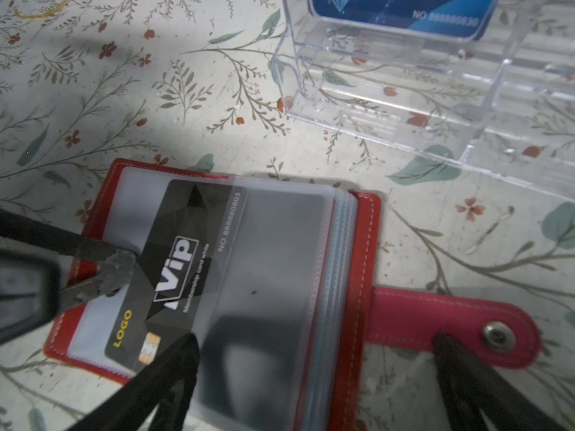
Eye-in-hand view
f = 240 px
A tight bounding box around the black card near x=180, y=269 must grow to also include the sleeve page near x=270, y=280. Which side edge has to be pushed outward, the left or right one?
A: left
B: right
B
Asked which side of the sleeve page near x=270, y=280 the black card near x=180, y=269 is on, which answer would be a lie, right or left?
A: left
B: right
B
